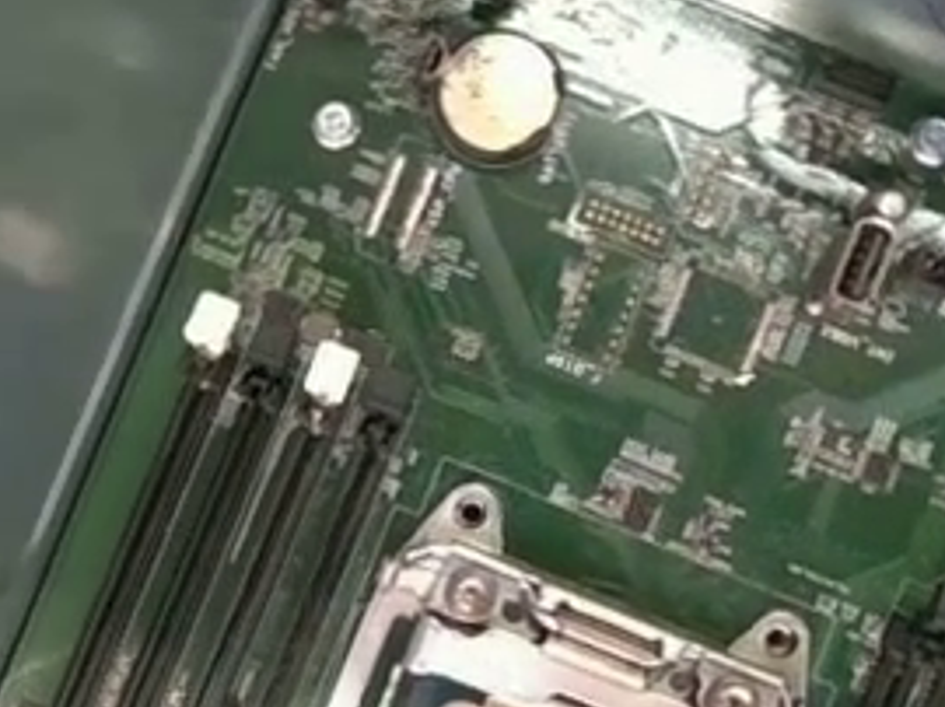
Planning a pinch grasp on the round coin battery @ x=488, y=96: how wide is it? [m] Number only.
0.020
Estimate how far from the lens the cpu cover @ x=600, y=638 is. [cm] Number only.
22.7
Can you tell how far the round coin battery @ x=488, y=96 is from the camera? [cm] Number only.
23.0
